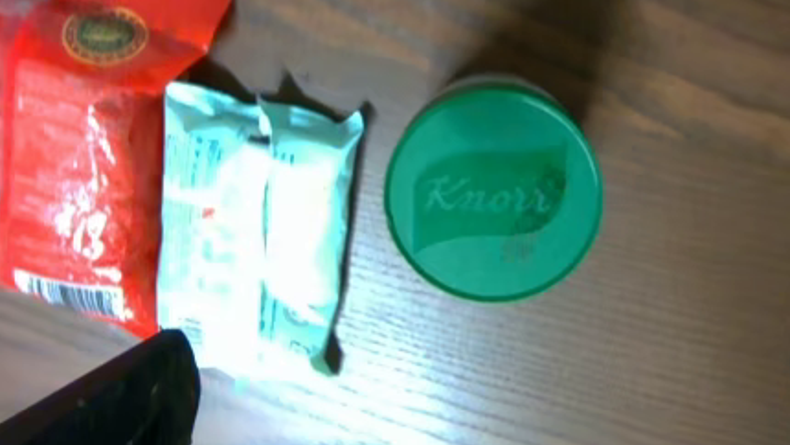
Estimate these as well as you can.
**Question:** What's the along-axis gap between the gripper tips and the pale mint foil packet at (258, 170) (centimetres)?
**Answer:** 14.1

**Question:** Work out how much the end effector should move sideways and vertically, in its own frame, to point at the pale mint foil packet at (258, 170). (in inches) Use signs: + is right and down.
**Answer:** [-3.5, 1.4]

